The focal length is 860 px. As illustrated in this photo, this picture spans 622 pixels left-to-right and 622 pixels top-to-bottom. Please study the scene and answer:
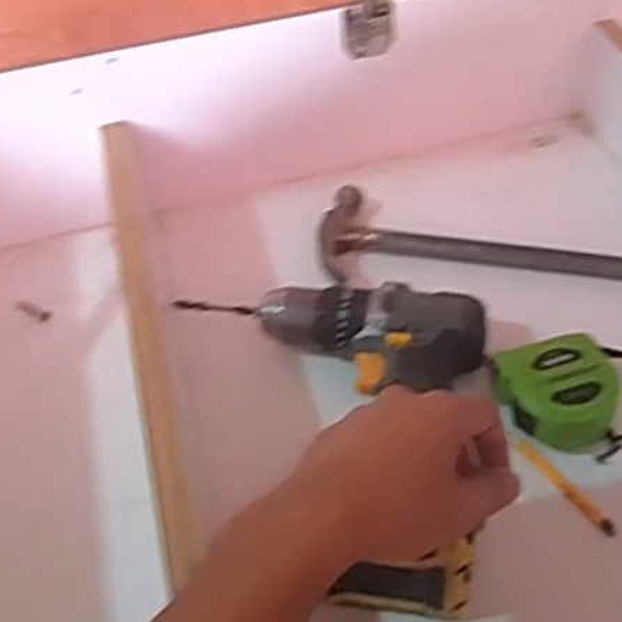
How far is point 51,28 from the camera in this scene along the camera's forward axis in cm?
61.4

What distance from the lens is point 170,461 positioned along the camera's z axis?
49.2 centimetres

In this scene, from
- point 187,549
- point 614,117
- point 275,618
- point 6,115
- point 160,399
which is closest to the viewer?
point 275,618

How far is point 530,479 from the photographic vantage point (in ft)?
1.81

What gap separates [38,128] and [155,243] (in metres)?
0.12

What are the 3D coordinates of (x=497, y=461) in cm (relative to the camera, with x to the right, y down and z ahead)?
(10.1, 8.1, 46.4)

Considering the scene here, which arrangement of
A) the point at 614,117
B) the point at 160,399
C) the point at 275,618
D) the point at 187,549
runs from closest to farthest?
the point at 275,618
the point at 187,549
the point at 160,399
the point at 614,117

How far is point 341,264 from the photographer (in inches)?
26.68

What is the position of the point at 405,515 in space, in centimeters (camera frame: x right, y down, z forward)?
(4.3, 9.1, 39.1)

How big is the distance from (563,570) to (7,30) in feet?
1.68

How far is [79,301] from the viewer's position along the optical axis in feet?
2.29

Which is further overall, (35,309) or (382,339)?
(35,309)

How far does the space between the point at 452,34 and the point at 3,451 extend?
478 mm

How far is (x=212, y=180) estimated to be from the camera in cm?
74.2

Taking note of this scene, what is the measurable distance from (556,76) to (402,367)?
0.35 meters

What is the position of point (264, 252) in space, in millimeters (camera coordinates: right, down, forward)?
(-37, -49, 716)

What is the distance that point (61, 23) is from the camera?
612 millimetres

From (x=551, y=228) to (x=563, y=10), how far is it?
0.19m

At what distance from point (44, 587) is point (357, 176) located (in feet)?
1.32

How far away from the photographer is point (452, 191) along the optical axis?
74.8 cm

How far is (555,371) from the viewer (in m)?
0.56

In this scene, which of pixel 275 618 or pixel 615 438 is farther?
pixel 615 438

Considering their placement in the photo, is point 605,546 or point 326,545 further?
point 605,546
